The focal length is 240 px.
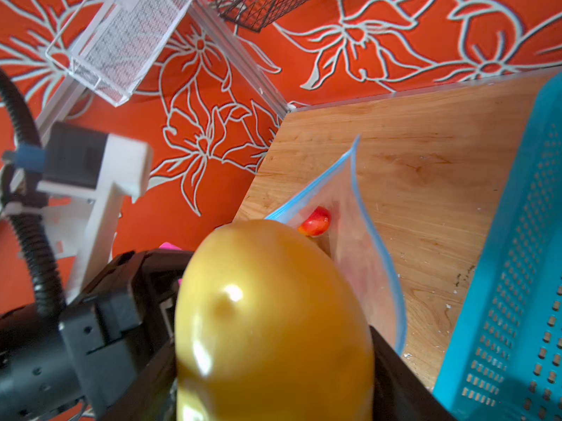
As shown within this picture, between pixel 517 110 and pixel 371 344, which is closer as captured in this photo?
pixel 371 344

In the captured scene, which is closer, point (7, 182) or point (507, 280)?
point (7, 182)

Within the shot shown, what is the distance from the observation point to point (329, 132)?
56.7 cm

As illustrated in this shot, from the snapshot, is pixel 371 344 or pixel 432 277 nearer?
pixel 371 344

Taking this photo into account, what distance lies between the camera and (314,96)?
0.65 metres

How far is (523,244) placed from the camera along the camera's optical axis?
22.4cm

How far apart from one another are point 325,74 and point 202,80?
314 millimetres

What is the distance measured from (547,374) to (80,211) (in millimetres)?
400

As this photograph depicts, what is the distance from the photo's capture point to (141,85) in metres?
0.52

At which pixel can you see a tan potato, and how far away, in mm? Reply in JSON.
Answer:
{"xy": [268, 320], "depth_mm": 66}

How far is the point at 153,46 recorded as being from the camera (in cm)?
43.7

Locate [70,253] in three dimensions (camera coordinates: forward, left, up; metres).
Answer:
(0.133, 0.121, -0.023)

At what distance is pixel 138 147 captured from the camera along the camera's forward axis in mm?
134

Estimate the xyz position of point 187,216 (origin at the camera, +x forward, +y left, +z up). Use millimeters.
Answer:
(641, 257, -15)

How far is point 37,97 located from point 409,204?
2.209 ft

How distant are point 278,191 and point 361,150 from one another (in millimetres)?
216

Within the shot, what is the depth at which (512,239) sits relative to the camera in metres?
0.21

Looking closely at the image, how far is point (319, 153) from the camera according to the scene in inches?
21.89
